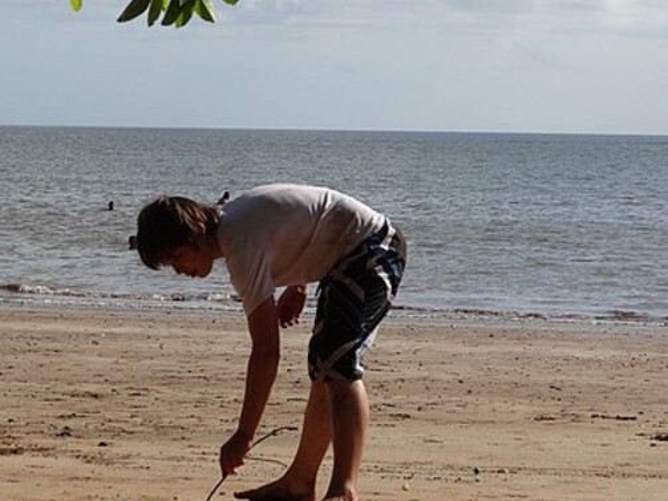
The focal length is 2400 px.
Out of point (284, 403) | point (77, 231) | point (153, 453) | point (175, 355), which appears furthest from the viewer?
point (77, 231)

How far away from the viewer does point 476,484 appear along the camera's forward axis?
1078 centimetres

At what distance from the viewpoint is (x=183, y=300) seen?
30639 mm

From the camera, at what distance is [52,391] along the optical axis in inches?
651

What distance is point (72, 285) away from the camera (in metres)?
35.2

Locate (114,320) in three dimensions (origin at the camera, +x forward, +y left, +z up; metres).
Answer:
(25.82, 2.35, -0.76)

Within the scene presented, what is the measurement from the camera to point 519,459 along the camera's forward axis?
12414 mm

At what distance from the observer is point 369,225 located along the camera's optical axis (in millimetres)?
8590

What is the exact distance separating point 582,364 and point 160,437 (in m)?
8.23

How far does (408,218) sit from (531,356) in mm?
47399

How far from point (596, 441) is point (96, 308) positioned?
1593cm

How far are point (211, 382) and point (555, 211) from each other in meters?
56.4

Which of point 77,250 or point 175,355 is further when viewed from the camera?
point 77,250

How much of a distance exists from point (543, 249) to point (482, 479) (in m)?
37.4

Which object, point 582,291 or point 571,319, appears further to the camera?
point 582,291

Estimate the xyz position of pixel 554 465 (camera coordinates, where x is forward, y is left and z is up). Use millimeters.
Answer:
(12055, -1108, -1081)

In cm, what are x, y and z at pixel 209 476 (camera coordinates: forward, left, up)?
(1079, 56, -101)

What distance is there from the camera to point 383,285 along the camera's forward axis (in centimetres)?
857

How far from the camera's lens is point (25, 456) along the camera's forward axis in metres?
11.6

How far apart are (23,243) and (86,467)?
120 ft

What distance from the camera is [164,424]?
14.1m

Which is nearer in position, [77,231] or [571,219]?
[77,231]

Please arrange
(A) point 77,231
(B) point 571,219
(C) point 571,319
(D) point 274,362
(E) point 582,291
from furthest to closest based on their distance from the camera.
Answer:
(B) point 571,219 → (A) point 77,231 → (E) point 582,291 → (C) point 571,319 → (D) point 274,362
